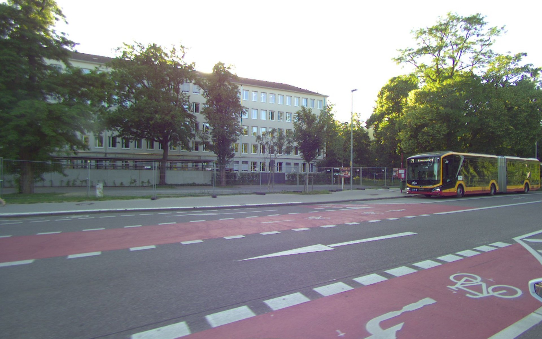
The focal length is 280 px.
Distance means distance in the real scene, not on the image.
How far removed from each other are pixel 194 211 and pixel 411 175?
1698 cm

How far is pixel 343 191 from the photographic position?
21720 millimetres

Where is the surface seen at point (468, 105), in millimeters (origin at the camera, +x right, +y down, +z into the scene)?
(22969, -7501, 32739)

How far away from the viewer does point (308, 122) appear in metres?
21.2

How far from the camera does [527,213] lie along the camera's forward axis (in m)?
10.3

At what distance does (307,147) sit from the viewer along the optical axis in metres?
21.1

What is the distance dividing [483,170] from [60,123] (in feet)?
106

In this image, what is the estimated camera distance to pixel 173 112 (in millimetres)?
30457

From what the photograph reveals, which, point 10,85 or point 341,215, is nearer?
point 341,215

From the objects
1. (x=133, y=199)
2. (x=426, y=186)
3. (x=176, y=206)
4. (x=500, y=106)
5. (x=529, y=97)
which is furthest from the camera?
(x=500, y=106)

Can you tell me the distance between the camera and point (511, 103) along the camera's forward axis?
30618mm

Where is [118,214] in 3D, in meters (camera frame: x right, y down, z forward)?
(-5.82, 1.56, 10.48)

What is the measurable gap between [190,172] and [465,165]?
3157 cm

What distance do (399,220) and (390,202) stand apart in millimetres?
6031

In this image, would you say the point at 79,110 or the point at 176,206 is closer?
the point at 176,206

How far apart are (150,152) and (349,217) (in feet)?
141

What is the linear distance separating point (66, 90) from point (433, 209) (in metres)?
24.7

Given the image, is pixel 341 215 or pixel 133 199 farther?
pixel 133 199

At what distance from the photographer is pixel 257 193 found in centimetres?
1831

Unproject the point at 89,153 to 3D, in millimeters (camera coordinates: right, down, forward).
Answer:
(-22535, -2086, 34184)

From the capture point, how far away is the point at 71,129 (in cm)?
2073

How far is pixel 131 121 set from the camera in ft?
108

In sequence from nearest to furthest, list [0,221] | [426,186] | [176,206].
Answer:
1. [0,221]
2. [176,206]
3. [426,186]
